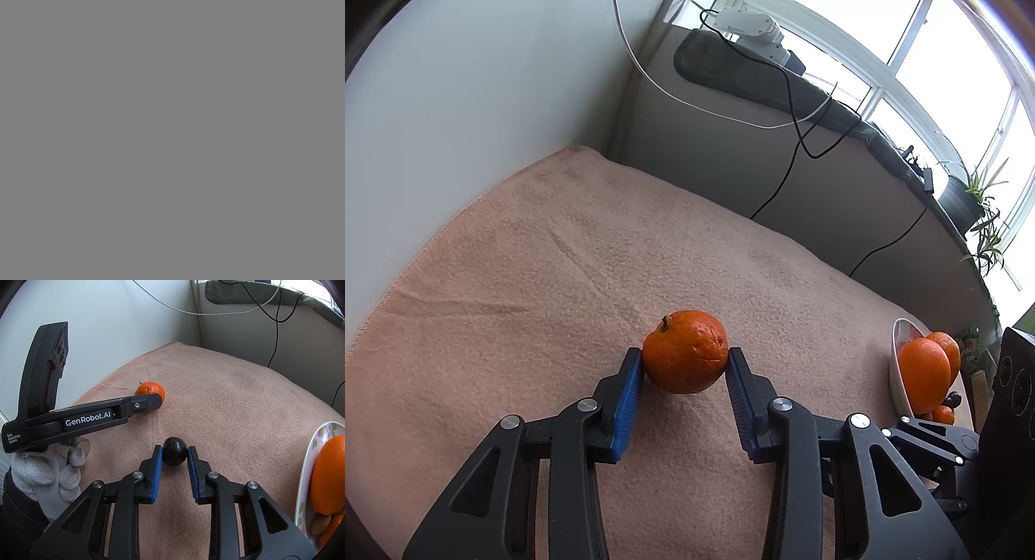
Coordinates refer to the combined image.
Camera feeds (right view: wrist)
Input: For the mandarin at pixel <686, 357> and point <829, 197>, which is farther from the camera? Format: JSON
Output: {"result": "point <829, 197>"}
Input: For point <848, 159> and point <460, 288>, which is farther from the camera? Format: JSON
Output: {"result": "point <848, 159>"}
Input: For point <519, 182> and point <646, 142>, which is farther from the camera? Format: JSON
Output: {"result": "point <646, 142>"}
Input: For point <539, 486> and point <604, 209>, which is farther from the camera? Format: JSON
Output: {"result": "point <604, 209>"}
Input: how far is point <829, 197> from the mandarin at pixel <686, 357> in real life
(in centimeters) Format: JSON
Output: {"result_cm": 39.6}
Input: distance point <519, 182> and point <604, 209>
(in centimeters) Format: JSON
Output: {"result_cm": 8.0}
Input: Could you work out the distance between point <539, 486> and point <646, 142>, in centimeters? Format: JSON
Output: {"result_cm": 43.1}
